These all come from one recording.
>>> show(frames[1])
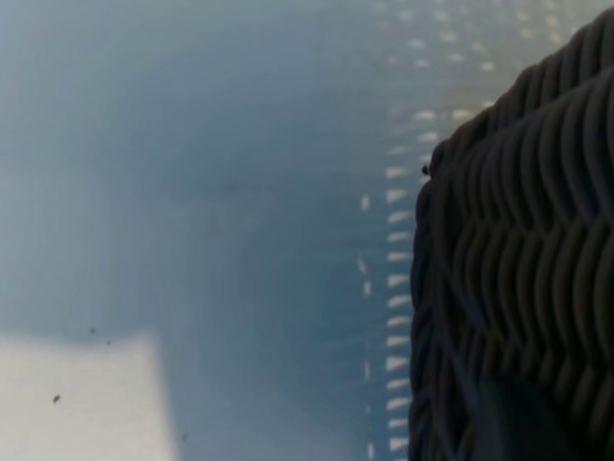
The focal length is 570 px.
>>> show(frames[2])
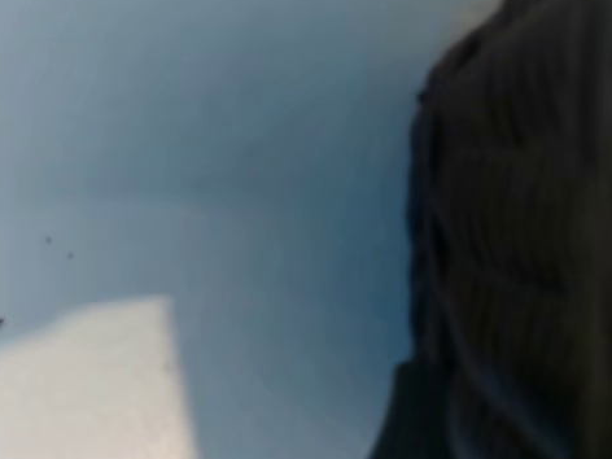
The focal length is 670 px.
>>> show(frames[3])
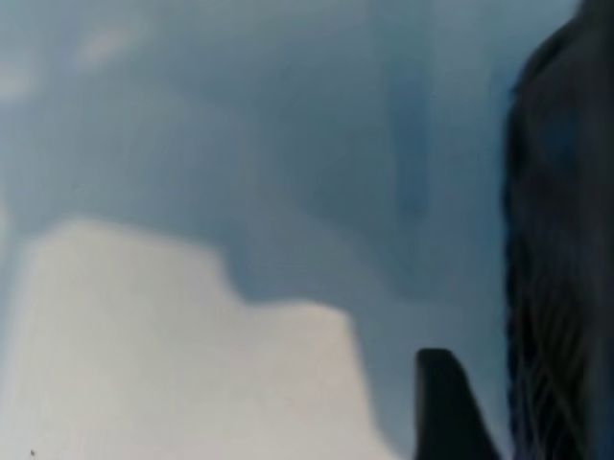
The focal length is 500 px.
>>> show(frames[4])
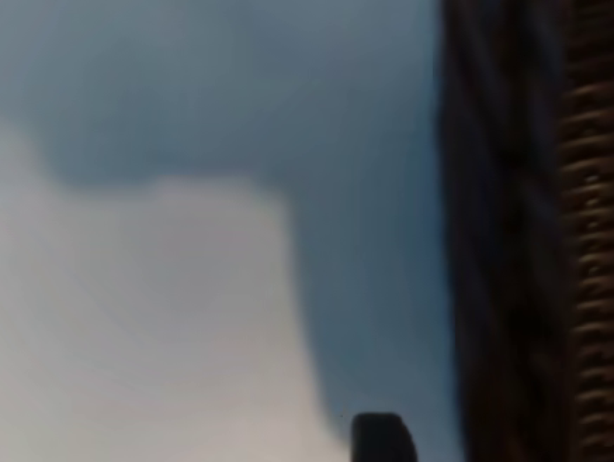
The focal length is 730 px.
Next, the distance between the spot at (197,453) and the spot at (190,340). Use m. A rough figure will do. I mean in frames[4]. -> It's about 0.03 m.
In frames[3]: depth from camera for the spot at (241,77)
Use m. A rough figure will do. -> Somewhere near 0.10 m.
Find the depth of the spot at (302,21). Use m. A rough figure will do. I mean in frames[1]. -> I'd say 0.14 m.
